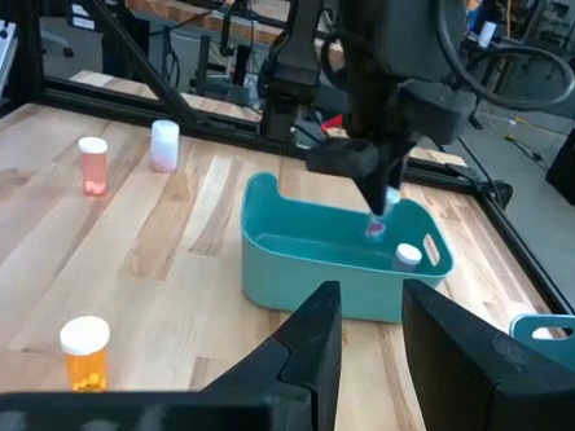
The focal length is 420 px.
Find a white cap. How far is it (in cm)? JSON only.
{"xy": [84, 334], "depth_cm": 25.8}
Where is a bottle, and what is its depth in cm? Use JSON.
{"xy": [92, 146], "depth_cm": 44.4}
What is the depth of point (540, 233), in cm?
254.4
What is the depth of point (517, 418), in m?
0.057
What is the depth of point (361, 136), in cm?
36.8
